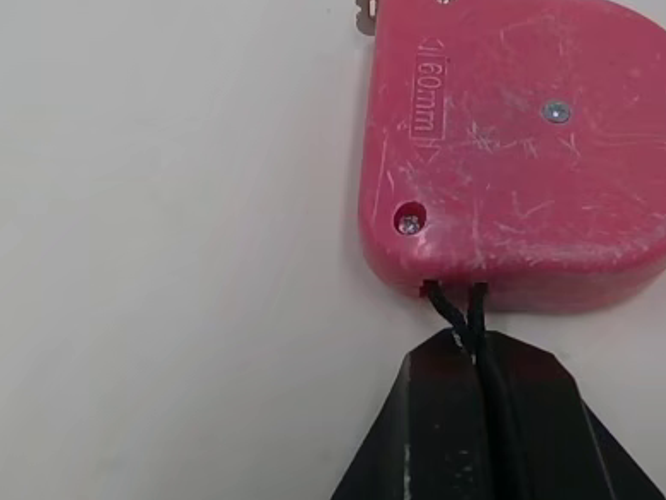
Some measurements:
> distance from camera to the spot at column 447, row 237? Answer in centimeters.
9.4 centimeters
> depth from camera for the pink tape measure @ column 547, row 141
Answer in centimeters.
10.1 centimeters
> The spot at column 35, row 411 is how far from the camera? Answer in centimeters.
10.3 centimeters
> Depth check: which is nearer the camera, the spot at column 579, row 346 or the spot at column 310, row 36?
The spot at column 579, row 346
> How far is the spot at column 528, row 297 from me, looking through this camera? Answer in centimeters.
9.9 centimeters
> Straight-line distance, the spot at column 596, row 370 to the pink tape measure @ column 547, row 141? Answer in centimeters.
3.6 centimeters
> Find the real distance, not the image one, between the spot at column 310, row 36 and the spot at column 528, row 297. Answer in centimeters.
7.3 centimeters
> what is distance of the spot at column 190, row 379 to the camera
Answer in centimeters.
10.4 centimeters
